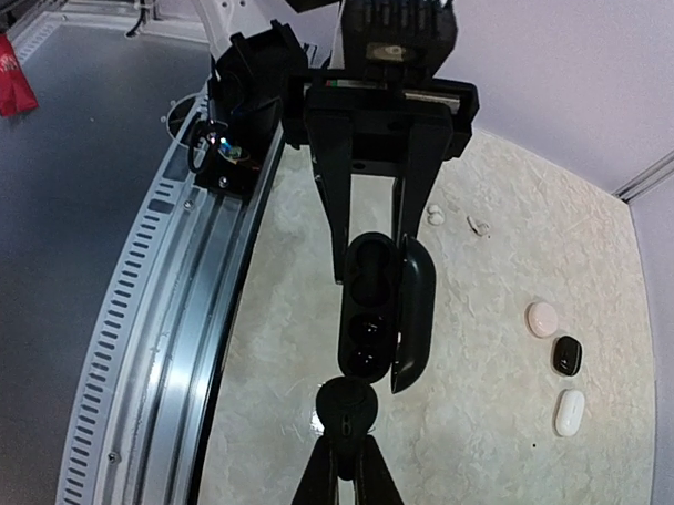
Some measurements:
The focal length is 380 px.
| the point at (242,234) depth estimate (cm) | 40.1 |
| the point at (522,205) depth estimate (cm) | 53.5 |
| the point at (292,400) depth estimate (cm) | 34.6 |
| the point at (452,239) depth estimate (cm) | 47.0 |
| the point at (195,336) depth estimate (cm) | 34.6 |
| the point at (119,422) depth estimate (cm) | 29.1 |
